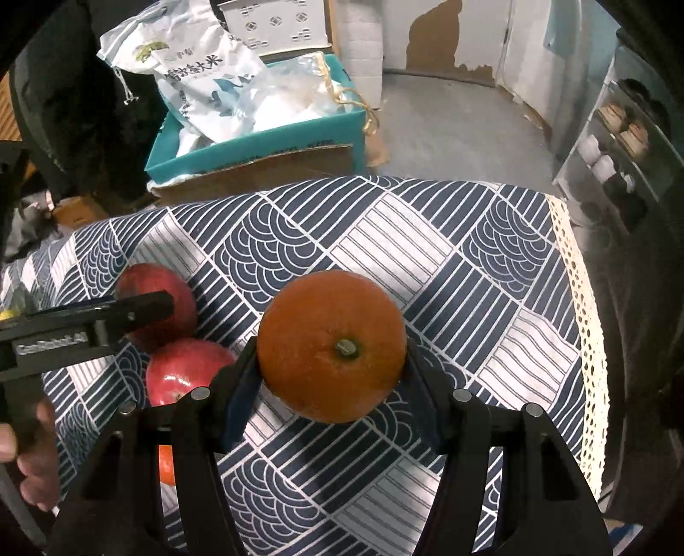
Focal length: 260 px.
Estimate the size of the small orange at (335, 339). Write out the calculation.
Real span ≈ 5.8 cm
Opposite edges: (283, 401), (381, 288)
Apparent span = sqrt((381 - 283)^2 + (401 - 288)^2) = 150 px
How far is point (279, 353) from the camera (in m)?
0.091
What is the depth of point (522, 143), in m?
0.824
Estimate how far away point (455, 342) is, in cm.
17.6
